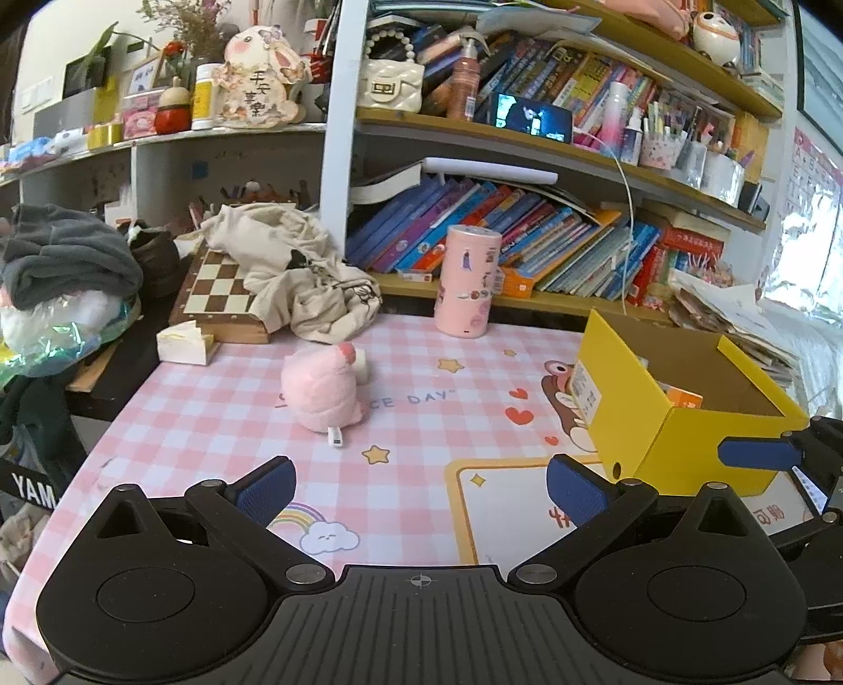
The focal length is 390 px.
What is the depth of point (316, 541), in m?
0.272
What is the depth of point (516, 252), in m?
0.715
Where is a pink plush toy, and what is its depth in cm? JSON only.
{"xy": [324, 392], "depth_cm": 34.9}
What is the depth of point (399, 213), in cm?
66.6
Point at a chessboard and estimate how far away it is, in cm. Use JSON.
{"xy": [221, 287], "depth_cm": 50.4}
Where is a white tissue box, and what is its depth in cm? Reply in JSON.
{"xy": [182, 342], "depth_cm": 43.9}
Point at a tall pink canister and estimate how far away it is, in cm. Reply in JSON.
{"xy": [466, 279], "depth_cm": 56.5}
